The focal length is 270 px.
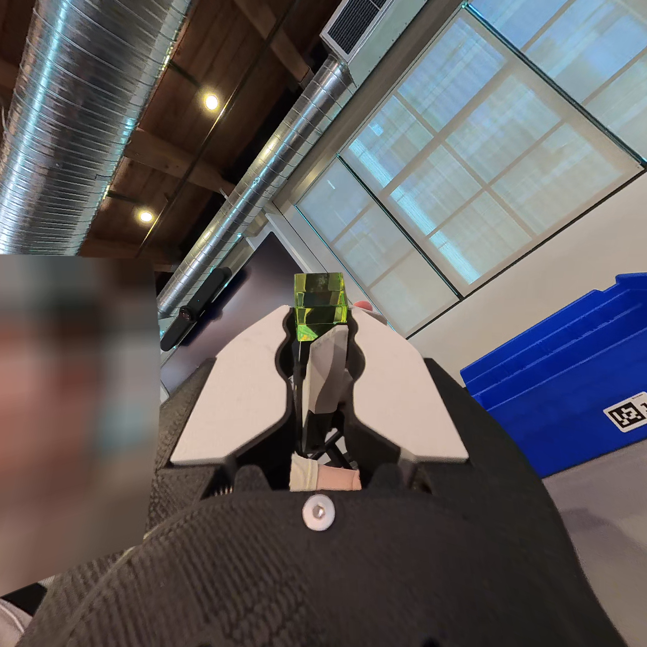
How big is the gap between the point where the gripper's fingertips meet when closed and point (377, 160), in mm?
3214

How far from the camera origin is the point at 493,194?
8.083ft

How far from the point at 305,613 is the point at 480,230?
9.956 ft

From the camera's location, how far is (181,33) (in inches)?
74.95

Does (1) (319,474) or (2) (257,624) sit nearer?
(2) (257,624)

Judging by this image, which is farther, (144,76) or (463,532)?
(144,76)

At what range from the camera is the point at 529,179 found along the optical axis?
92.20 inches

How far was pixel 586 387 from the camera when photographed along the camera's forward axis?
0.949ft

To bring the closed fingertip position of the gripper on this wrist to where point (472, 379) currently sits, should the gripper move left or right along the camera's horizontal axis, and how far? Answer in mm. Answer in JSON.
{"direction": "right", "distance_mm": 284}

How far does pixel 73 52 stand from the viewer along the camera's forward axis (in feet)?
3.897

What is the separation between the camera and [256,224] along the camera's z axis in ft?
10.307

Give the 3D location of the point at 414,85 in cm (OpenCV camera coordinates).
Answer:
(86.8, -228.0, 259.6)

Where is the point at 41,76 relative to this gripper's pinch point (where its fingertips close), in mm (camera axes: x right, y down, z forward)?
(-1265, -1102, 1076)

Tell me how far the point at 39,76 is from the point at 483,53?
3.146 metres

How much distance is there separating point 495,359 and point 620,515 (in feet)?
0.924

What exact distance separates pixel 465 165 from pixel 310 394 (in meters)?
3.106

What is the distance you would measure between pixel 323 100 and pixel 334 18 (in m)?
0.461

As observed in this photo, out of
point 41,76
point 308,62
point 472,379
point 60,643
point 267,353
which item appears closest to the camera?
point 60,643

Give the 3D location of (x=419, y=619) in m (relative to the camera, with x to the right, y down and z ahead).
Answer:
(0.014, 0.042, 0.039)

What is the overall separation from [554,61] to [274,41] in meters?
2.230

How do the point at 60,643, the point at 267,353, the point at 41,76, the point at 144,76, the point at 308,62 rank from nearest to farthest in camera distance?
1. the point at 60,643
2. the point at 267,353
3. the point at 41,76
4. the point at 144,76
5. the point at 308,62

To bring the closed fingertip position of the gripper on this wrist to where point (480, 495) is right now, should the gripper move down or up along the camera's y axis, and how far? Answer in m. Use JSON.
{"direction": "down", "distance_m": 0.042}

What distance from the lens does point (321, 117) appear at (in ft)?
7.456

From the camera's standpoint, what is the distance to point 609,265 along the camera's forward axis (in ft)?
7.008

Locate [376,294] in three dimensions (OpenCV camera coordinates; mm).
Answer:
(585, -327, 3012)

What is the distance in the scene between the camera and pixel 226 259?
358.8cm

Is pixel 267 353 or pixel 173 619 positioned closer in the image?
pixel 173 619
